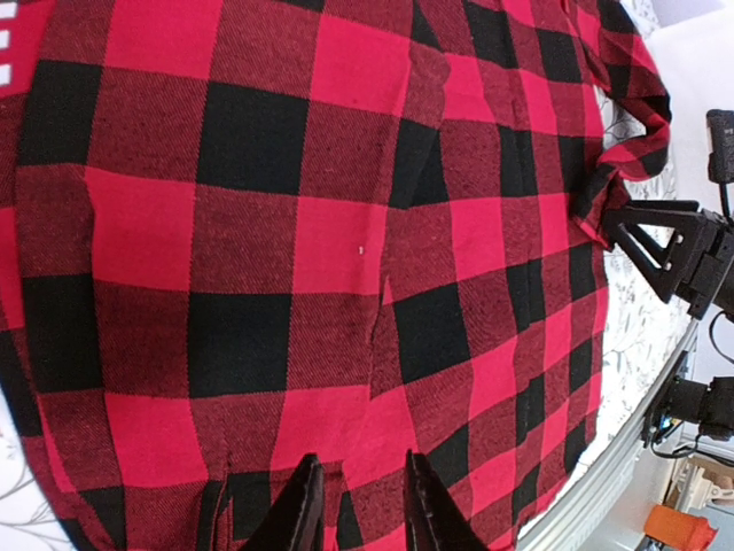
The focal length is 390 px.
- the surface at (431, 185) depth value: 17.9 centimeters.
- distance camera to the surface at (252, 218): 13.1 centimeters.
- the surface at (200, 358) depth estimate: 12.4 centimeters.
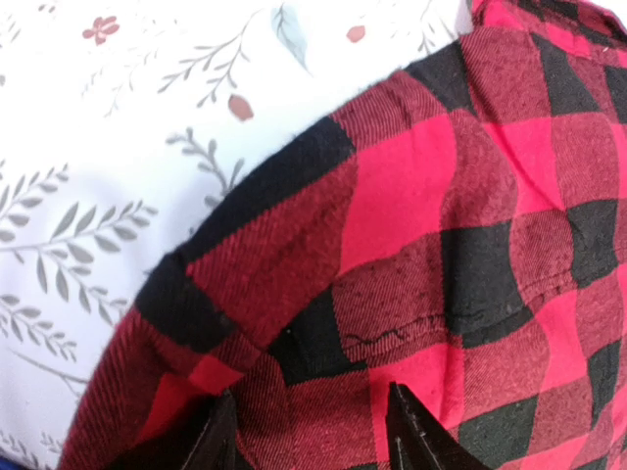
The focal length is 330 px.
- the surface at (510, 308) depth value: 10.6 centimeters.
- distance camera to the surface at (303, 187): 9.5 centimeters.
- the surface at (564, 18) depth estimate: 12.1 centimeters.
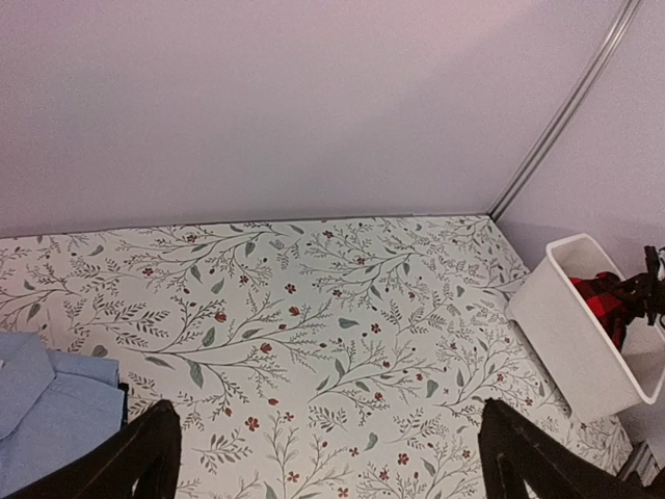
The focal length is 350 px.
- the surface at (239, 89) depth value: 42.0 centimeters.
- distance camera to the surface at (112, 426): 25.7 centimeters.
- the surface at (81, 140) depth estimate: 37.3 centimeters.
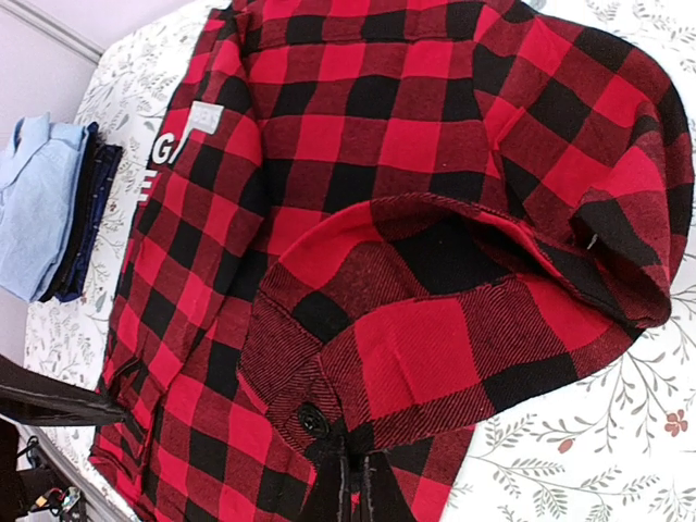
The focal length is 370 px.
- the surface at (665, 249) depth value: 12.2 centimeters.
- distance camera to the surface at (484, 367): 9.7 centimeters.
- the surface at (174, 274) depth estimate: 31.4 centimeters.
